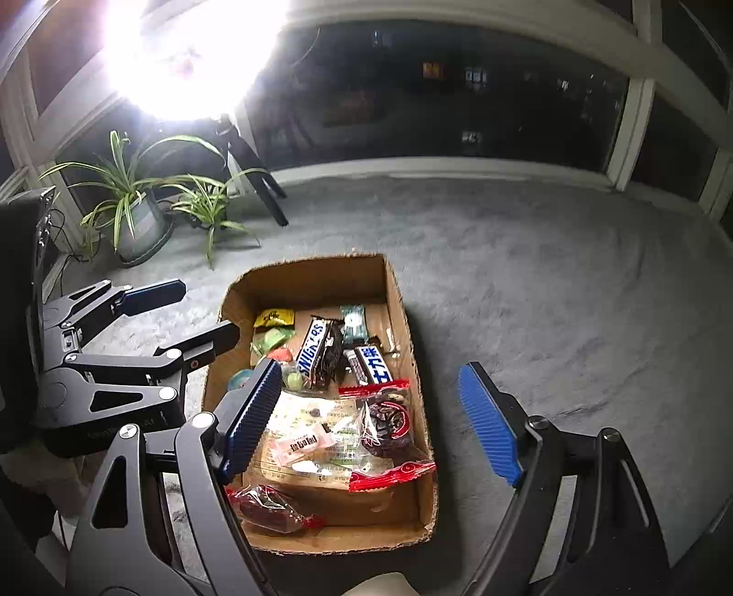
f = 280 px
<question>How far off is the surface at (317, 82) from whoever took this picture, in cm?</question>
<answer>approx. 40.2 centimetres</answer>
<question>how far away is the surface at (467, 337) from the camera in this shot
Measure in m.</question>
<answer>approx. 0.284 metres</answer>
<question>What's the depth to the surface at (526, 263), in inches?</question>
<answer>approx. 13.5 inches</answer>
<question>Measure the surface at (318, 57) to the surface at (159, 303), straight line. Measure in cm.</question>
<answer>approx. 46.2 centimetres</answer>
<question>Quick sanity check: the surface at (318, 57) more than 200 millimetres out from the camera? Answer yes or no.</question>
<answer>yes</answer>
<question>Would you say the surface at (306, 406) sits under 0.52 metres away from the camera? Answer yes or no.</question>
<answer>yes</answer>
